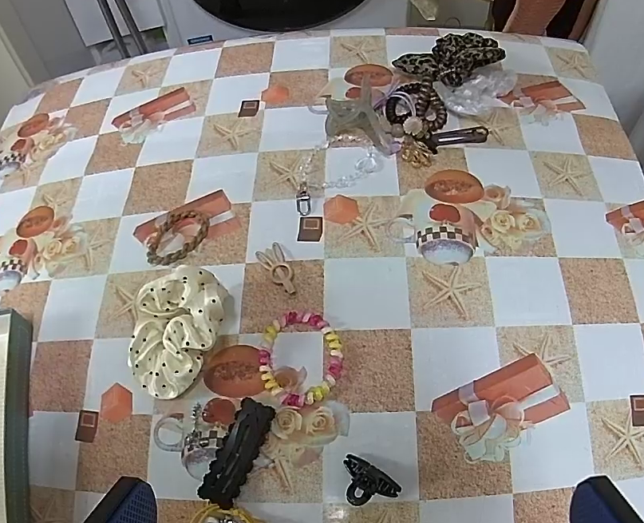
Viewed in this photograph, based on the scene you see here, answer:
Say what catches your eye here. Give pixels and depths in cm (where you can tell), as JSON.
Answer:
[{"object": "black hair clip", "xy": [235, 460], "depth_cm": 32.0}, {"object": "checkered table", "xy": [581, 293], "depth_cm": 37.0}, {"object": "pastel bead bracelet", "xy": [305, 356]}, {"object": "leopard bow", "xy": [449, 57], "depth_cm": 48.7}, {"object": "cream dotted scrunchie", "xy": [175, 327], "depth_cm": 34.4}, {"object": "braided brown ring", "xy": [179, 237]}]

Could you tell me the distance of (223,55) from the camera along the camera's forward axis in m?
0.567

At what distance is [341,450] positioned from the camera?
0.324 meters

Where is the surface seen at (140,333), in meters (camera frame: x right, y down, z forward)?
(-0.141, 0.051, 0.360)

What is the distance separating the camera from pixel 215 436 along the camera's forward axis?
337 mm

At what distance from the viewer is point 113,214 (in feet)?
1.508

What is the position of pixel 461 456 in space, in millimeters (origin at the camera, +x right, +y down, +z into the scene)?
(97, 134, 313)

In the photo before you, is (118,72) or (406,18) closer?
(118,72)

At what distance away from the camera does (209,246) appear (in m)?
0.426

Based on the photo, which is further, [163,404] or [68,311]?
[68,311]

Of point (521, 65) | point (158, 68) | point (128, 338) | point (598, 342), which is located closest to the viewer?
point (598, 342)

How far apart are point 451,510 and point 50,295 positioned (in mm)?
397

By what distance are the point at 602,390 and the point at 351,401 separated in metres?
0.196

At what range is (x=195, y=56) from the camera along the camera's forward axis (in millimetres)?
574

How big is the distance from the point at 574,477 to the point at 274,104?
1.481ft

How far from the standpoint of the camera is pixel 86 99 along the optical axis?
0.565m

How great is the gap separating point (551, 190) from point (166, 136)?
0.396 m

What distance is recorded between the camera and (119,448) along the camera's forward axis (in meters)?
0.338
